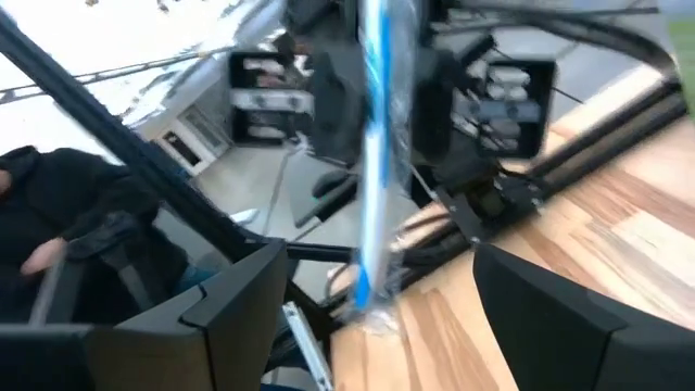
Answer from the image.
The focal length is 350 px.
| depth of the spot at pixel 634,98 | 559 mm |
| distance camera to the toothbrush at 374,163 | 131 mm |
| the spot at pixel 485,337 camera depth | 448 mm |
| camera-to-spot at pixel 433,25 distance | 212 mm |
| camera range to the spot at pixel 483,219 | 573 mm |
| viewer distance to the spot at pixel 320,177 | 1016 mm |
